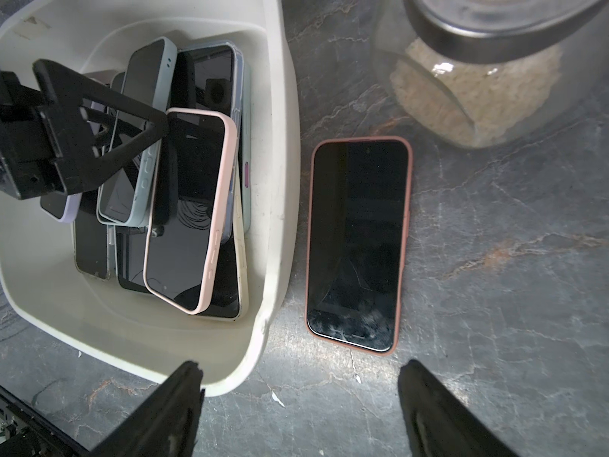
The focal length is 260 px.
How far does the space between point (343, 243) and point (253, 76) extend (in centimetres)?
15.7

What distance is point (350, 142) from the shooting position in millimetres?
192

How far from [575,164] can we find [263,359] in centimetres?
26.9

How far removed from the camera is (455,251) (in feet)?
0.585

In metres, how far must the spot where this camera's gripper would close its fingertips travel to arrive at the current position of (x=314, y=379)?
0.152

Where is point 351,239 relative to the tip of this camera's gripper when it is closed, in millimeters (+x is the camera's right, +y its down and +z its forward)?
(37, -43, 103)

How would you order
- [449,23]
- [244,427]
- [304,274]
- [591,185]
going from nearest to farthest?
[449,23] → [591,185] → [304,274] → [244,427]

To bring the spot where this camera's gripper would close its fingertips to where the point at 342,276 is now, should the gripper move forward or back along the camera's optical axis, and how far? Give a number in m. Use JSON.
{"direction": "forward", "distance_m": 0.108}

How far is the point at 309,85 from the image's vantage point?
0.212 m

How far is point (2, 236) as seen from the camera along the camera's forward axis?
282mm

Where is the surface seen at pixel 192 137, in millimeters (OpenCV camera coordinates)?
(-90, -68, 205)

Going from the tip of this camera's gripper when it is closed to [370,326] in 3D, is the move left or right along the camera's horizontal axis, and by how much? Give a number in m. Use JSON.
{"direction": "right", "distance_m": 0.051}

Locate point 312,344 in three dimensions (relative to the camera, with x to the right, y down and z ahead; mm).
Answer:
(7, 96, 226)

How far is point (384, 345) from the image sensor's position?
0.629ft

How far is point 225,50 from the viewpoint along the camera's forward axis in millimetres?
200

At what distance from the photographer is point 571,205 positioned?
153mm

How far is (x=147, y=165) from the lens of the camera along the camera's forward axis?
0.216m

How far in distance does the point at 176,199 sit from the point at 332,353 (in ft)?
0.592

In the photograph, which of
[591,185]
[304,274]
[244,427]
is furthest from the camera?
[244,427]

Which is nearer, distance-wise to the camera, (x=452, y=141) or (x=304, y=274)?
(x=452, y=141)

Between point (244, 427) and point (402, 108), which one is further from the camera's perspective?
point (244, 427)

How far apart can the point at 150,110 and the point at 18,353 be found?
1.831ft

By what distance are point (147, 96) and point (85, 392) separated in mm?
415

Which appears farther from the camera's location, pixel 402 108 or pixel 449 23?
pixel 402 108

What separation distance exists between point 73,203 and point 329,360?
1.018ft

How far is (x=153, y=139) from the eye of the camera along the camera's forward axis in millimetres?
201

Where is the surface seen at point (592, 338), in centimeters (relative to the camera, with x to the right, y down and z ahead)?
(17.1, 6.1, 15.3)
